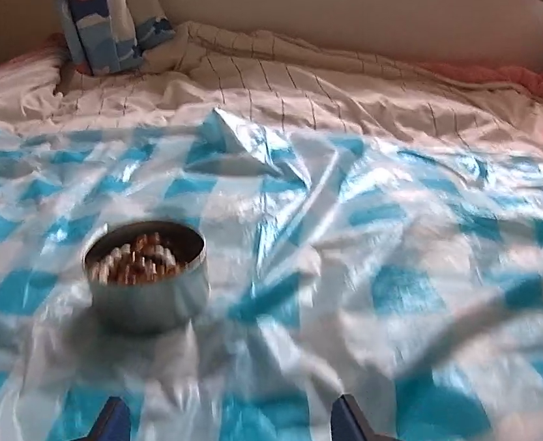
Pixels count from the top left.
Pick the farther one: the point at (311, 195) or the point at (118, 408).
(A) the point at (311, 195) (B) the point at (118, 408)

A

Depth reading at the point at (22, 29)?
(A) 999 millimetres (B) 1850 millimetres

A

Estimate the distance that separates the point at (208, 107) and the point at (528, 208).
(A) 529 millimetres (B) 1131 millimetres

A

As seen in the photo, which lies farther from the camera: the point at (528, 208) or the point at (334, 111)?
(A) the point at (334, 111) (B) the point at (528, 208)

A

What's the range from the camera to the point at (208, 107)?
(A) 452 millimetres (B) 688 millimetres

B

